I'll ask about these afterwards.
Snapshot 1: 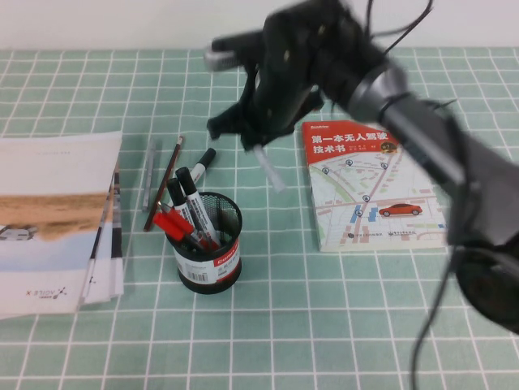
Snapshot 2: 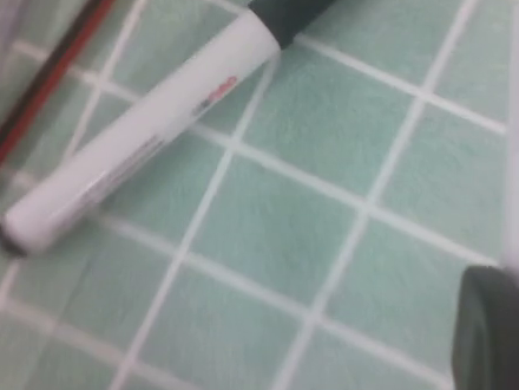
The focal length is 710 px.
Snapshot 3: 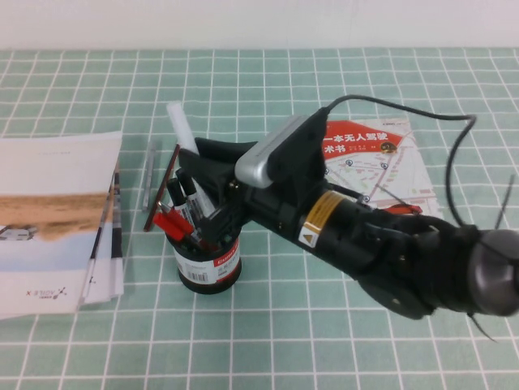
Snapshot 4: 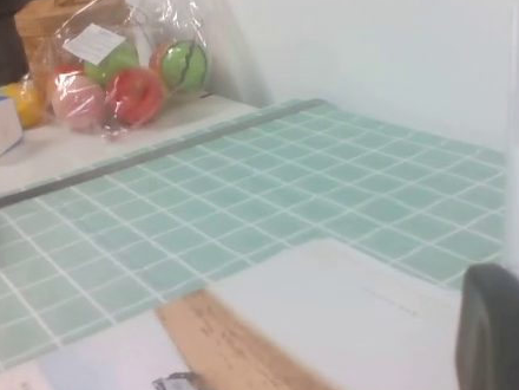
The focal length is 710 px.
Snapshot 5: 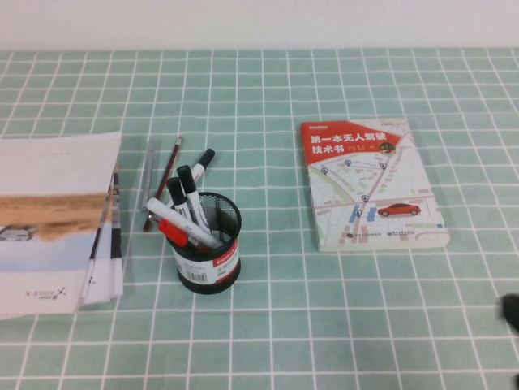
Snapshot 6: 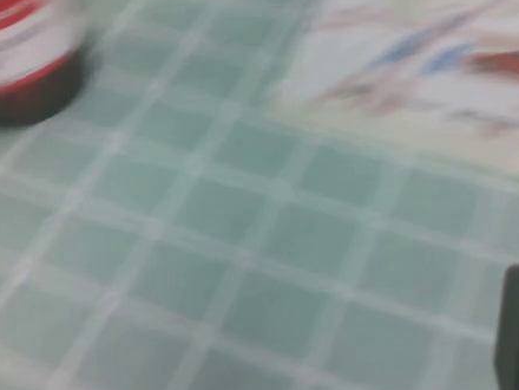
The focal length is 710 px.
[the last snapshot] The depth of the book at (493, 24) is 38.3 cm.
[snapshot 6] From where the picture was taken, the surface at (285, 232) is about 33.0 cm away.
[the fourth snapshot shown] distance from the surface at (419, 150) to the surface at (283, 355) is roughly 37.8 cm
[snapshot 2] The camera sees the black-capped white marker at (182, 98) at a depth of 22.3 cm.
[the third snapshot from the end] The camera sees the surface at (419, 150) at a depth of 76.7 cm.
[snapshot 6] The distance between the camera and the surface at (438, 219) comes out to 32.8 cm.
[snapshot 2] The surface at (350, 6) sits 23.3 cm from the camera.
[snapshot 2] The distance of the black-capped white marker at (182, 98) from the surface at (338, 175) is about 5.7 cm.
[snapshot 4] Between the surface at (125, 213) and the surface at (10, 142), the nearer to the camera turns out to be the surface at (125, 213).
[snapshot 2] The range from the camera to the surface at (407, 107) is 23.3 cm.
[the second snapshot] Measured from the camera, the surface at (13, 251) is 22.8 cm away.
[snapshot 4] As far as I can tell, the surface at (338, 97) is 94.3 cm from the camera.
